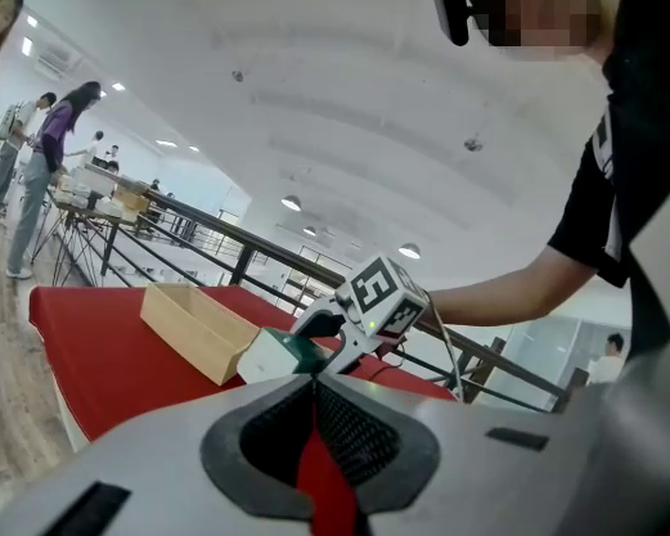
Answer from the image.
Operator: What distance separates the surface at <175, 312> from the camera?
A) 0.3 m
B) 0.2 m
Robot: A) 0.3 m
Operator: At what distance from the camera does the surface at <443, 178> appear?
A) 0.9 m
B) 1.7 m
C) 3.3 m
D) 6.5 m
Robot: C) 3.3 m
Operator: Estimate the distance from the camera to the packet @ <277, 356>.
A) 0.2 m
B) 0.1 m
C) 0.3 m
D) 0.5 m
Robot: A) 0.2 m
Operator: Check whether the distance from the camera to the container @ <194, 329> exceeds 0.2 m.
A) No
B) Yes
Robot: B) Yes
Operator: State how much farther from the camera the surface at <392, 108> is than the surface at <371, 305>.
A) 2.3 m
B) 0.3 m
C) 0.5 m
D) 1.1 m
Robot: A) 2.3 m
Operator: the depth at the surface at <309, 172>?
A) 4.6 m
B) 40.3 m
C) 19.6 m
D) 9.5 m
Robot: A) 4.6 m
Operator: Looking at this photo, is the surface at <310, 169> or the surface at <423, 136> farther from where the picture was taken?
A) the surface at <423, 136>
B) the surface at <310, 169>
Robot: B) the surface at <310, 169>
Operator: Estimate the distance that separates the surface at <392, 108> and the surface at <175, 312>.
A) 6.6 m
B) 12.2 m
C) 3.6 m
D) 1.9 m
Robot: C) 3.6 m
